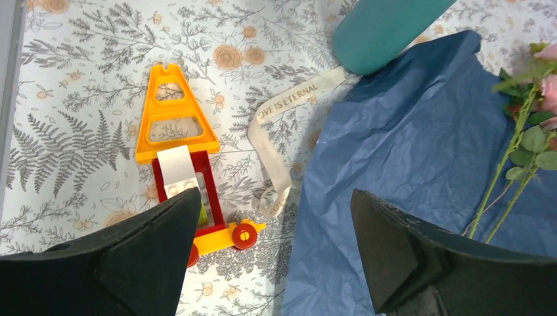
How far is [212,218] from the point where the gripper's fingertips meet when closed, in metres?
0.221

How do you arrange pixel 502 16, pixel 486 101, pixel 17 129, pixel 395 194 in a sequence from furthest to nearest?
pixel 502 16 → pixel 486 101 → pixel 395 194 → pixel 17 129

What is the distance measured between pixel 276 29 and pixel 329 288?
37.9 centimetres

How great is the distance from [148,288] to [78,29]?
0.400 m

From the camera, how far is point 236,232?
0.302m

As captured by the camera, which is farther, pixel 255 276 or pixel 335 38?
pixel 335 38

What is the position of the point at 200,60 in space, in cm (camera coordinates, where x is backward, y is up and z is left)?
(-39.1, 13.9, 11.1)

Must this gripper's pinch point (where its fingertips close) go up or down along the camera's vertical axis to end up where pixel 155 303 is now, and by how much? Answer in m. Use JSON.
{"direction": "down", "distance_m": 0.030}

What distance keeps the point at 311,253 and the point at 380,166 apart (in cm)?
16.4

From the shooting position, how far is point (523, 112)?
1.681ft

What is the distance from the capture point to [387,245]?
0.331 ft

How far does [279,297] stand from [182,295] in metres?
0.119

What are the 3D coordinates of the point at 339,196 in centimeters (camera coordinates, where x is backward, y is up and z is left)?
(-39.4, -4.9, -8.4)

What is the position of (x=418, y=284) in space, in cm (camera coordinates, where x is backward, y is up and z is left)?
(-7.8, -3.5, -3.9)

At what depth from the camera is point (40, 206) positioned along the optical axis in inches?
12.22

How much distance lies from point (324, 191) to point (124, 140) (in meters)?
0.259

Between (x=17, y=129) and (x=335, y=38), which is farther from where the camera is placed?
(x=335, y=38)

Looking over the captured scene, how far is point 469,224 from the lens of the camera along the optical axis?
456 mm

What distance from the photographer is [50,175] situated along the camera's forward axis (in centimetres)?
31.9

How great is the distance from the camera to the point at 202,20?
404mm

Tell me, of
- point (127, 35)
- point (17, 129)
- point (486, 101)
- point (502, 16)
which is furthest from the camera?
point (502, 16)

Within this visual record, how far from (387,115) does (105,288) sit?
372 mm

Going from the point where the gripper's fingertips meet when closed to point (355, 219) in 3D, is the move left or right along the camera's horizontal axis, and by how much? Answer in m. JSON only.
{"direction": "right", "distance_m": 0.040}

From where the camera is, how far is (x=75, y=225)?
1.036 ft

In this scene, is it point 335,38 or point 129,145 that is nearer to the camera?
point 129,145

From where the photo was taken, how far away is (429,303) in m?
0.072

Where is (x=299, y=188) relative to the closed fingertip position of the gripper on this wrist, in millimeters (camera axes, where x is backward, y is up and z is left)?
(-243, -19, -30)
